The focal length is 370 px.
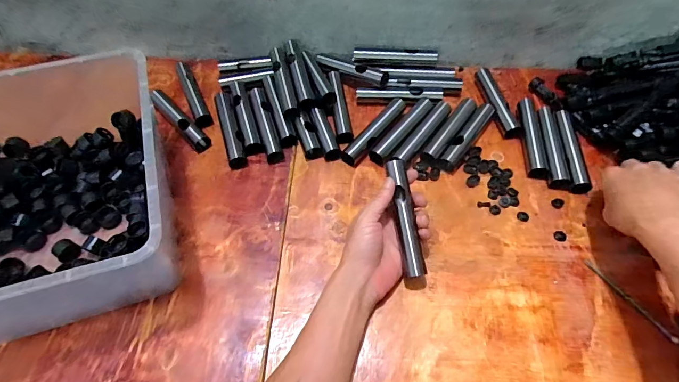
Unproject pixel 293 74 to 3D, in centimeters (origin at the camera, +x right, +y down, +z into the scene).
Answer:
(-7.4, -18.5, 58.7)

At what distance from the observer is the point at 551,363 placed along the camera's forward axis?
39.7cm

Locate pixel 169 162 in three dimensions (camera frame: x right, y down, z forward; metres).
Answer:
(-0.250, -0.042, 0.543)

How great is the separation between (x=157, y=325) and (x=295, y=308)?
15.7cm

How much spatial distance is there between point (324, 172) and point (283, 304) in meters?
0.196

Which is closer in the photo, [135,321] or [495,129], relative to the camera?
[135,321]

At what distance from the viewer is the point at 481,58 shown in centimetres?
64.6

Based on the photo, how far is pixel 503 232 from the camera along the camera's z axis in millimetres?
481

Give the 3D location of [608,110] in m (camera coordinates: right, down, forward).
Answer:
(0.391, -0.118, 0.539)

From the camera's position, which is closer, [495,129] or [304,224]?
[304,224]

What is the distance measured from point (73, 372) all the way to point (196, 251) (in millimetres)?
172

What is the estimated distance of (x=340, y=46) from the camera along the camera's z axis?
24.91 inches

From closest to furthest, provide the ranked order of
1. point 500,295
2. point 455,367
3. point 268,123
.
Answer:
1. point 455,367
2. point 500,295
3. point 268,123

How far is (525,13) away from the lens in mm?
579

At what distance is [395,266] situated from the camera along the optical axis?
0.435 meters

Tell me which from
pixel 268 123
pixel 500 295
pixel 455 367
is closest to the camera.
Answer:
pixel 455 367

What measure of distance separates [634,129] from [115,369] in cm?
75.2

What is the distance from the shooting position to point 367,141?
1.797 feet

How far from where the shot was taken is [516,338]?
0.412m

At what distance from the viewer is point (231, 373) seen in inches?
15.62

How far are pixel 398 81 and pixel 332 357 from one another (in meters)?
0.430

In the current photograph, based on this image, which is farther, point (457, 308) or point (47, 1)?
point (47, 1)

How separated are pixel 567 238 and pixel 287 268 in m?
0.363
